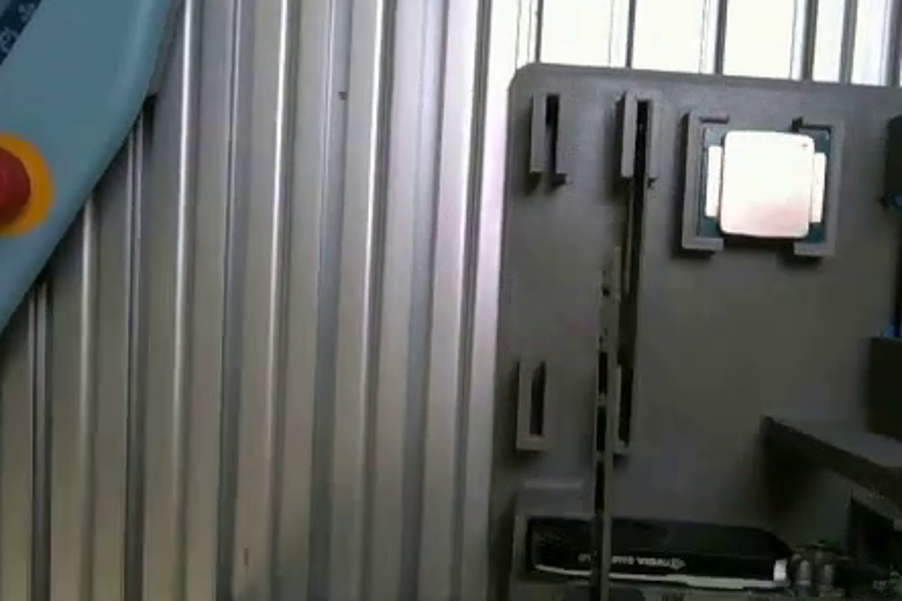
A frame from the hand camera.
<question>how wide the square silver processor chip is (millimetres)?</question>
<answer>43 mm</answer>
<question>If I'm looking through this camera, how far away is the square silver processor chip (millimetres)?</question>
<answer>326 mm</answer>
